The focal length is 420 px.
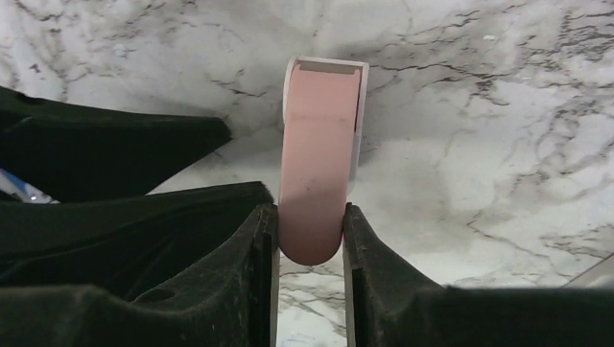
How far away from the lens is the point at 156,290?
2.99 inches

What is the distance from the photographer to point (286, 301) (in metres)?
0.259

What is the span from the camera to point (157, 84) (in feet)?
0.684

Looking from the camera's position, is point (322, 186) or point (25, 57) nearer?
point (322, 186)

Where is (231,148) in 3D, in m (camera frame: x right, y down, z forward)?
(-0.038, -0.013, 0.213)

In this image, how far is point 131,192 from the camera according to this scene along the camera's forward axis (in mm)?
193

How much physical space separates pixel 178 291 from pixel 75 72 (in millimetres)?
194

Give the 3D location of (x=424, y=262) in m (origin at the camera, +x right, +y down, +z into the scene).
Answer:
(0.059, 0.044, 0.208)

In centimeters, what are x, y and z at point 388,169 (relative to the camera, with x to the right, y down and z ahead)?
(3.7, -0.2, 18.8)

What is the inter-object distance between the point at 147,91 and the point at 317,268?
0.428 feet

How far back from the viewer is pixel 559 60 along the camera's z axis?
0.468 feet

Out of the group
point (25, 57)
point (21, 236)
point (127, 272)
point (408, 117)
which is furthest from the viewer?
point (25, 57)

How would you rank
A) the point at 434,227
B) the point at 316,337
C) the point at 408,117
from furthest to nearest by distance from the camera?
the point at 316,337
the point at 434,227
the point at 408,117

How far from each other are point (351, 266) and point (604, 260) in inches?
5.69

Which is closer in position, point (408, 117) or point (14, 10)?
point (408, 117)

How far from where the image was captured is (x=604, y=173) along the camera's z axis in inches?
6.18

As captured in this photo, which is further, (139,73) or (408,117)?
(139,73)

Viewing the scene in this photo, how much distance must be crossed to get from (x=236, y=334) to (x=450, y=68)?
4.99 inches

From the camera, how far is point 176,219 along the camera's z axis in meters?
0.148

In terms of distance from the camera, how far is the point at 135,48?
202 mm

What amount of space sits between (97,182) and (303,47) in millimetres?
105

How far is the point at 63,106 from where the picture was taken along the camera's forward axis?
0.165 metres

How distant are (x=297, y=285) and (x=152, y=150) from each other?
11.7cm
